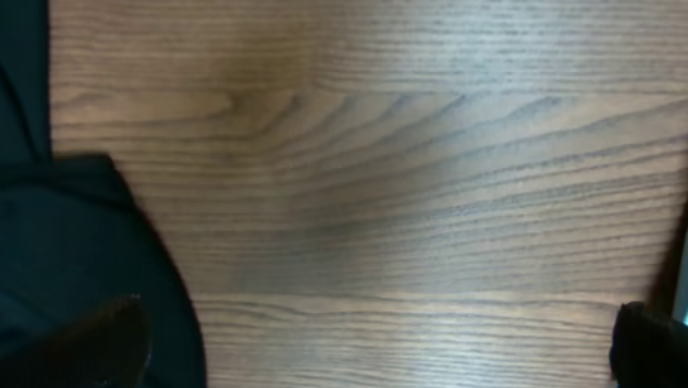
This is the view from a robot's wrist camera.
In order to align with the black garment near <30, 241>, should the arm translate left or right?
1: left
2: right
Answer:
1
Tell me the along-axis distance from the gripper's tips to the black garment near <30, 241>.
1: 6.1 in
2: 12.4 in
3: 3.0 in
Answer:
1
